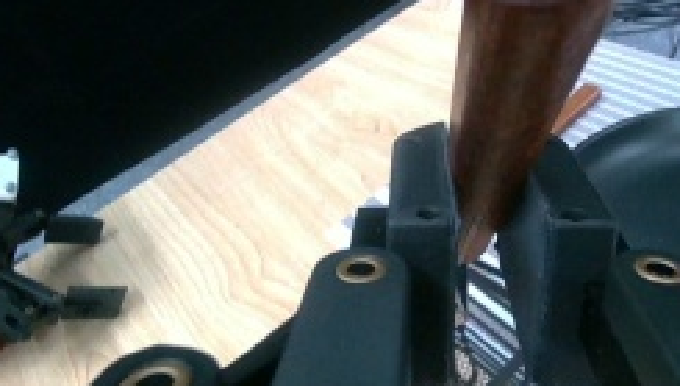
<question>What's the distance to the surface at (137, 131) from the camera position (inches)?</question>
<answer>45.8</answer>
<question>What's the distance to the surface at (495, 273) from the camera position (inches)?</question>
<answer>14.8</answer>
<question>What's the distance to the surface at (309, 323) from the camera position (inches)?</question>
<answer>2.5</answer>
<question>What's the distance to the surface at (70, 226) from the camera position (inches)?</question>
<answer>20.6</answer>
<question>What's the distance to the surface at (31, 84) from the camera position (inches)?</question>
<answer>40.6</answer>
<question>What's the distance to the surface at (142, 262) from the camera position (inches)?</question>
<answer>19.9</answer>
